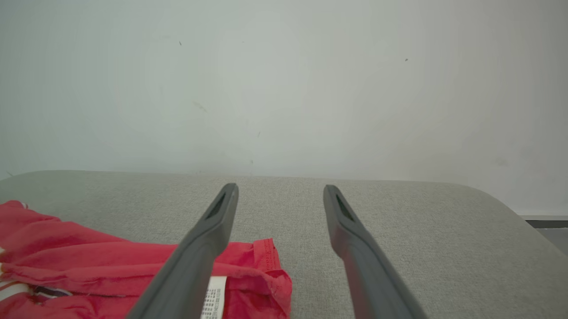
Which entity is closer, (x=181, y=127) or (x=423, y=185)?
(x=423, y=185)

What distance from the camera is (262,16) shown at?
1.628 ft

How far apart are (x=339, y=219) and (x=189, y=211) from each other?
0.955ft

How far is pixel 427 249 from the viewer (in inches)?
10.20

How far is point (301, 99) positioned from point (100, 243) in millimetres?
495

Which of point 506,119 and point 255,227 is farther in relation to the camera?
point 506,119

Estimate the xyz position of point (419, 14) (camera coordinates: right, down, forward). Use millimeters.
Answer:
(299, -316, 462)

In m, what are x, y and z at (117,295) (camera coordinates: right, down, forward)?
(-0.148, 0.122, 0.192)

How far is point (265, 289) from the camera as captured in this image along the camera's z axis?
173 millimetres

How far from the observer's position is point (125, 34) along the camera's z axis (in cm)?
54.4

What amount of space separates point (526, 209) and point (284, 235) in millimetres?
907

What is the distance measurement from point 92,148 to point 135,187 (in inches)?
20.20

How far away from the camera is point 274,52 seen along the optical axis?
530 mm

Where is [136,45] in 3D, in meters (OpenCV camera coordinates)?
(-0.374, -0.295, 0.554)

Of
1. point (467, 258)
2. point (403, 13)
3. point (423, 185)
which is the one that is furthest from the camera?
point (403, 13)

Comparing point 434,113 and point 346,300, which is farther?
point 434,113

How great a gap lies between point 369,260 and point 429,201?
35.5cm

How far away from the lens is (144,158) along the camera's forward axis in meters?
0.728

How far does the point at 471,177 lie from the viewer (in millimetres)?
643

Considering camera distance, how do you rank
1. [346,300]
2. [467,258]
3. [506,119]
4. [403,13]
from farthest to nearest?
[506,119], [403,13], [467,258], [346,300]

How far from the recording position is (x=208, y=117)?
63.2 centimetres

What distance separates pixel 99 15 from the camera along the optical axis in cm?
52.7

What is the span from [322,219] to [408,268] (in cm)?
11.2
